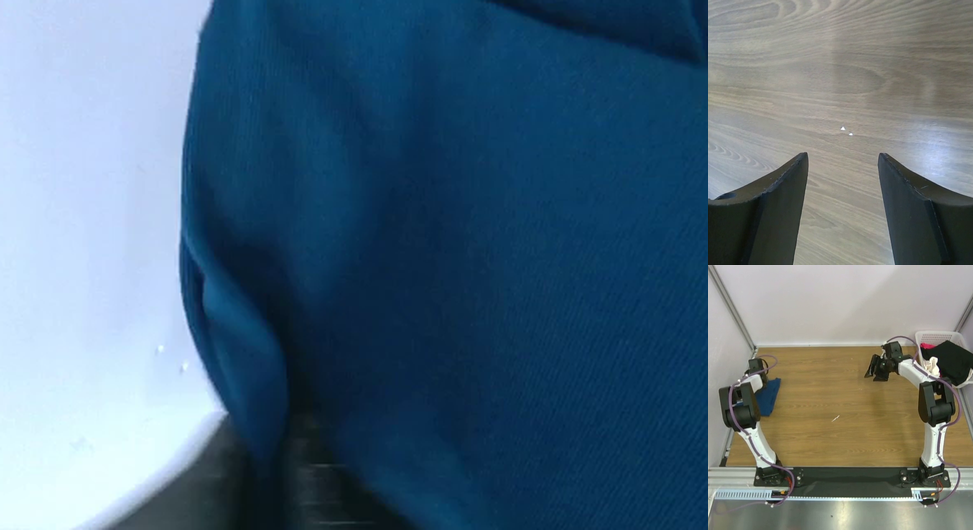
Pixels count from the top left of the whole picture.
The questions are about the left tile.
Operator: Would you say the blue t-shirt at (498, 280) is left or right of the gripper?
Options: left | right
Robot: right
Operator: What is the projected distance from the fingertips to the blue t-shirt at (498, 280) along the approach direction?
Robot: 11 millimeters.
